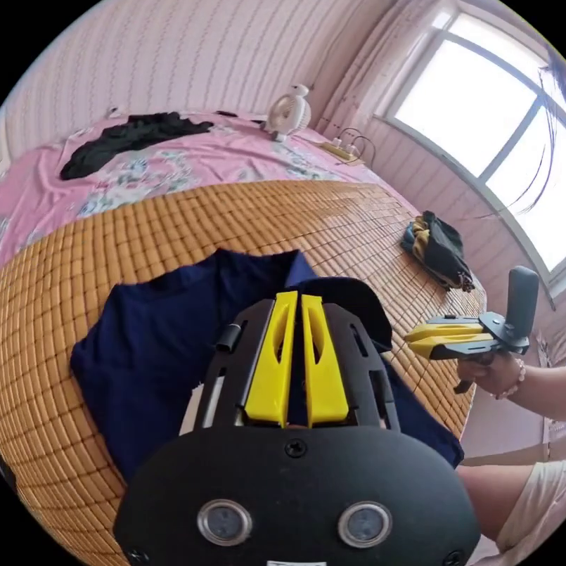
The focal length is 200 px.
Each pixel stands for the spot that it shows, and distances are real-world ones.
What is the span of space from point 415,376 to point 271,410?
46.1 cm

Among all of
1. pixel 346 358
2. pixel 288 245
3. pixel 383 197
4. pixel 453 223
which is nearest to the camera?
pixel 346 358

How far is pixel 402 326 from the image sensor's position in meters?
0.437

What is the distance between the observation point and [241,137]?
2.849 ft

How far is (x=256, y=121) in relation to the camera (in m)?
1.137

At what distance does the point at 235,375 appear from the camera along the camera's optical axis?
0.236 feet

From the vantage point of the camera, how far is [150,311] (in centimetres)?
27.5

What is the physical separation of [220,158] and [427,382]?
0.970m

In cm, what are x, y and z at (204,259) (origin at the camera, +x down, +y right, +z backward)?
(-4.5, -15.1, -36.8)

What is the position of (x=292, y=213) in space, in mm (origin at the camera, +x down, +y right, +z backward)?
(-205, 27, -567)

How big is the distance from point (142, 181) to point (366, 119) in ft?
7.027

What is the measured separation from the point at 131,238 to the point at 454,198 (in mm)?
2166

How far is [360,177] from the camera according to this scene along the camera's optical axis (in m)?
1.059

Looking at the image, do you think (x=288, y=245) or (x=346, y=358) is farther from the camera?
(x=288, y=245)

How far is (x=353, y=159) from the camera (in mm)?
1227

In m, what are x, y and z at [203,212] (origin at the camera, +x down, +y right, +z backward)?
(-0.173, -0.198, -0.458)

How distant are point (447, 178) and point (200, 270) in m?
2.070

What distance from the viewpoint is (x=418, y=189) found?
148.5 centimetres

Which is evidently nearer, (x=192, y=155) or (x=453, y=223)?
(x=192, y=155)

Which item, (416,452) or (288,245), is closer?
(416,452)

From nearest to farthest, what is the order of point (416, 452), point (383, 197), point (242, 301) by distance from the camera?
point (416, 452) → point (242, 301) → point (383, 197)

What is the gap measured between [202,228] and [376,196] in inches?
36.18

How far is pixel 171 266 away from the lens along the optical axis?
347mm
